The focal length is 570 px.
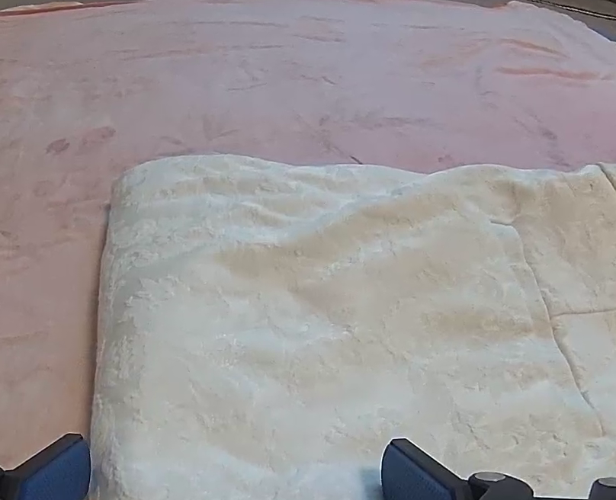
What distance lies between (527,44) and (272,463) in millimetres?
702

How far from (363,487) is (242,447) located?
33 millimetres

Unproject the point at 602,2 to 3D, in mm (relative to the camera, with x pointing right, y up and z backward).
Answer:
(1076, 910, -1712)

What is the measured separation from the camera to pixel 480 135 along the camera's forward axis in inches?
16.86

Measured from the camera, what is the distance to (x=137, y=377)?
5.86 inches

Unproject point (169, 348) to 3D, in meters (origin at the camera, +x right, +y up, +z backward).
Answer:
(-0.040, -0.028, -0.158)

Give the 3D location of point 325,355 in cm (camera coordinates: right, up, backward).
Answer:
(0.6, -3.1, -16.8)

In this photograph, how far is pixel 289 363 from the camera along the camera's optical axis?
6.42 inches

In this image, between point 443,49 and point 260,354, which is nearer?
point 260,354

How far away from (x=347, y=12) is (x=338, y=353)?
1.964ft

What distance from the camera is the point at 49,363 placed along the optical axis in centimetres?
18.1

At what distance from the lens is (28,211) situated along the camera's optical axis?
25.2 centimetres

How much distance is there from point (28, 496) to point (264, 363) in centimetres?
8.1

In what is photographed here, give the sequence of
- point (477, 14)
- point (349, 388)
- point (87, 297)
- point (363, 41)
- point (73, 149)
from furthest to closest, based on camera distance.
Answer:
point (477, 14) > point (363, 41) > point (73, 149) > point (87, 297) > point (349, 388)

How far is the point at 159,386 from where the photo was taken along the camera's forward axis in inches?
5.81

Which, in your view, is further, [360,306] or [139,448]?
[360,306]

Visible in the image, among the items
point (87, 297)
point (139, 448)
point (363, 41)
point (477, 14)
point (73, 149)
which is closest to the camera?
point (139, 448)

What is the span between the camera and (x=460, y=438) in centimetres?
15.0

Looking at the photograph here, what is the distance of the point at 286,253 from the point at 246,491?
88 millimetres

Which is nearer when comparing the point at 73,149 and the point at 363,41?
the point at 73,149

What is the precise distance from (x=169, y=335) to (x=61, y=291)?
75mm

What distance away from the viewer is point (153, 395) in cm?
14.5

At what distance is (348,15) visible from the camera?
660mm
